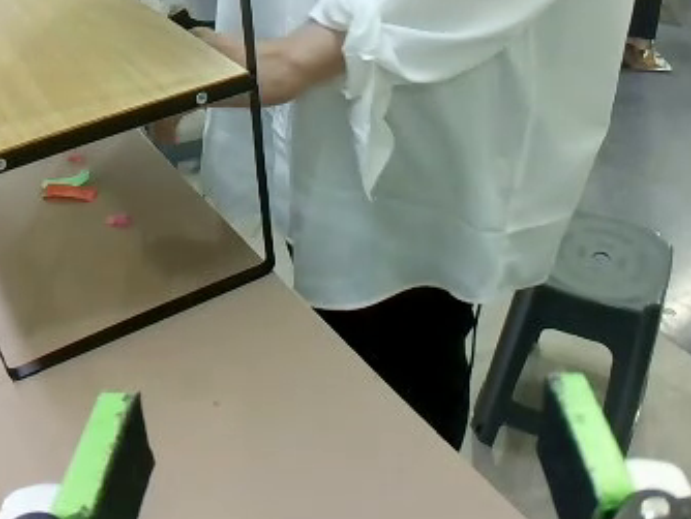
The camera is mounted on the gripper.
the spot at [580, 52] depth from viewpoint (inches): 21.0
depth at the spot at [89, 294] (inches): 21.3
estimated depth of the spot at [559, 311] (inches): 49.3
